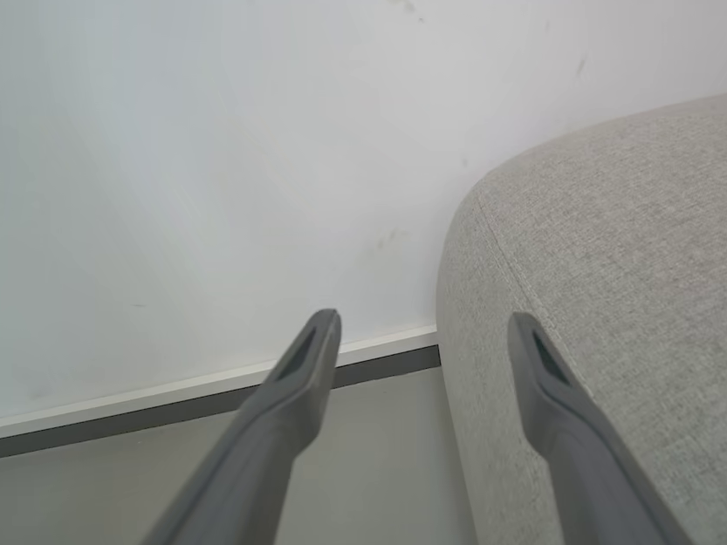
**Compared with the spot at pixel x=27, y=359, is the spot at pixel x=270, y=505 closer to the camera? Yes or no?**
Yes

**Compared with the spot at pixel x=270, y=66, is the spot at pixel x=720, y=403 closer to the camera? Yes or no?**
Yes

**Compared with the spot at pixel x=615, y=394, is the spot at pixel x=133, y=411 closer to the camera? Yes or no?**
No

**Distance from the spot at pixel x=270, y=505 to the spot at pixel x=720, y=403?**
11.7 centimetres

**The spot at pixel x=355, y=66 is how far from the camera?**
39.1 centimetres

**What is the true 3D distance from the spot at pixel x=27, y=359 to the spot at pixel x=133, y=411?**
13.8 centimetres

